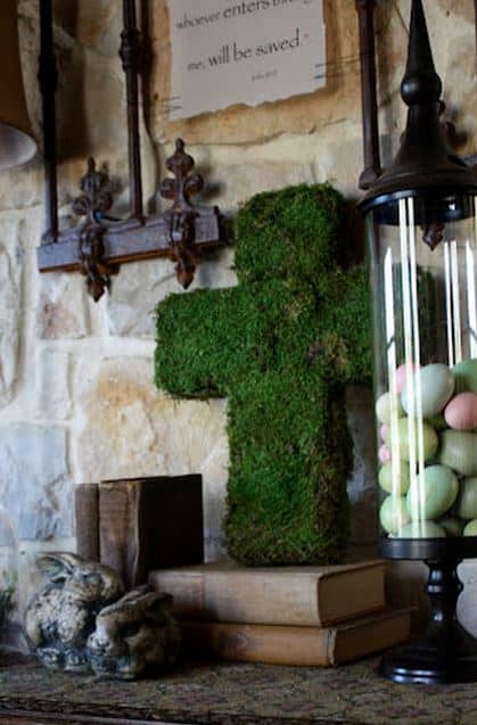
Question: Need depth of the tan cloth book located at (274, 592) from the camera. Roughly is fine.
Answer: 5 feet

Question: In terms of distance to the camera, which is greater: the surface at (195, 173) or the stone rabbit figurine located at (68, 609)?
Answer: The surface at (195, 173)

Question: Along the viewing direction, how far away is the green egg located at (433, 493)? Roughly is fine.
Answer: 5 feet

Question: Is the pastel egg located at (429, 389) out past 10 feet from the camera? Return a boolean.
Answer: False

